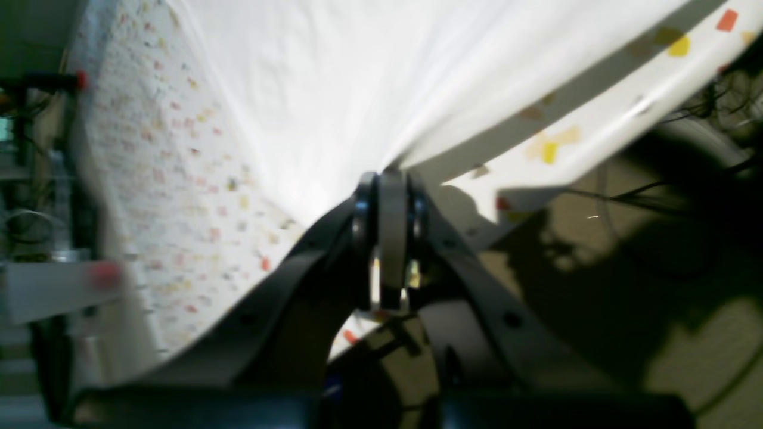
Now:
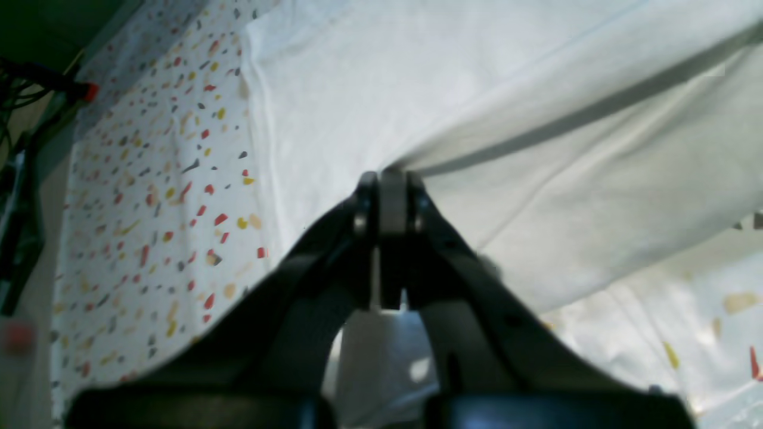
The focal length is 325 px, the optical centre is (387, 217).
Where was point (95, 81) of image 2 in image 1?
[80, 67]
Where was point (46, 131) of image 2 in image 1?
[67, 127]
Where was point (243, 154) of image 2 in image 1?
[185, 67]
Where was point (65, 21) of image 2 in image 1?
[39, 27]
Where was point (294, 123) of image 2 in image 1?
[206, 24]
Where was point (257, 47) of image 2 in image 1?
out of view
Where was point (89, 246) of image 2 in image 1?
[123, 190]
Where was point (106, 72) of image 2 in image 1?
[84, 55]
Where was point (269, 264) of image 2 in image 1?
[221, 136]
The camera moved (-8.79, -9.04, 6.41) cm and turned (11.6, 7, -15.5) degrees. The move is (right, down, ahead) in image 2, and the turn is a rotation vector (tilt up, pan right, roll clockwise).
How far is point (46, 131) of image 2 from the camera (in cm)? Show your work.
Match in image 1: (67, 127)
Lens distortion: too large to triangulate
Depth by eye ≈ 54.7 cm
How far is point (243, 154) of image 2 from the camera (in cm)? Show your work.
Match in image 1: (185, 67)
Lens distortion: small
With the camera's turn undone = (185, 67) rotated by (-11.6, -7, 15.5) degrees = (187, 80)
Parallax in y = 80 - 154 = -74 px
Pixels from centre = 80 - 217 = -137 px
Depth = (focal length * move down - pixels from centre * move ahead) / parallax = (325 * (-9.04) - (-137) * 6.41) / (-74) = (-2938 - (-878.17)) / (-74) = -2059.83 / (-74) = 27.8 cm
